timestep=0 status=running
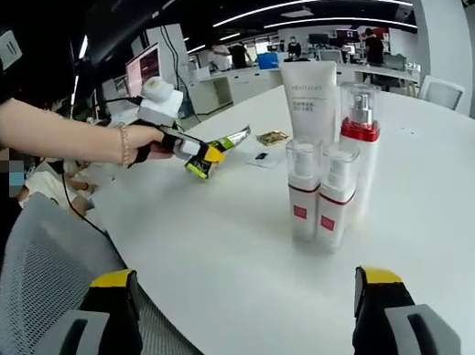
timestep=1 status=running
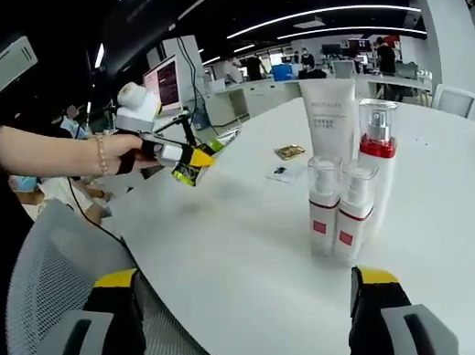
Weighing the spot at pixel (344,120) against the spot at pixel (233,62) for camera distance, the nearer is the spot at pixel (344,120).
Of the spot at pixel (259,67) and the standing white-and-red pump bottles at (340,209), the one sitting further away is the spot at pixel (259,67).
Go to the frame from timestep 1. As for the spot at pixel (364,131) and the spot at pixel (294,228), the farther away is the spot at pixel (294,228).
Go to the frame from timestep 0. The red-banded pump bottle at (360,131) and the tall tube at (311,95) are 60 millimeters apart.
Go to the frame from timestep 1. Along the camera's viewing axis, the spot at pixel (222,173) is 462 millimeters out.
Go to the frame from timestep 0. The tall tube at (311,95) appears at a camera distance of 170 millimeters.
